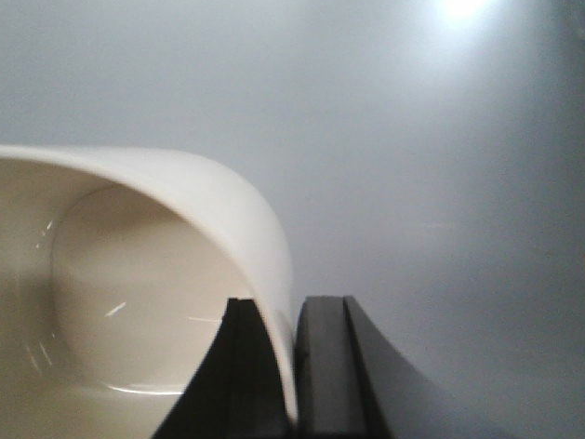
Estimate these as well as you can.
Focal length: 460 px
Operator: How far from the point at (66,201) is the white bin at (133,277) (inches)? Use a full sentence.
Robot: The distance of the white bin at (133,277) from the point at (66,201) is about 1.3 inches.
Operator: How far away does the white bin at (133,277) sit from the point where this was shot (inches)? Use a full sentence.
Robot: The camera sees the white bin at (133,277) at a depth of 6.4 inches.
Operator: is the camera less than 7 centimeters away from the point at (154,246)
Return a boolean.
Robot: false
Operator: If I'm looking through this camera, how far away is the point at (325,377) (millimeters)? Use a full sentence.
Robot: In this image, the depth of the point at (325,377) is roughly 85 millimeters.
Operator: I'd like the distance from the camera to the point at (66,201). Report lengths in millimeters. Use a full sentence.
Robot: The distance between the lens and the point at (66,201) is 153 millimeters.
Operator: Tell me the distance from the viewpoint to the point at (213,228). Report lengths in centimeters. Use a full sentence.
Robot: The point at (213,228) lies at roughly 9.6 centimeters from the camera.
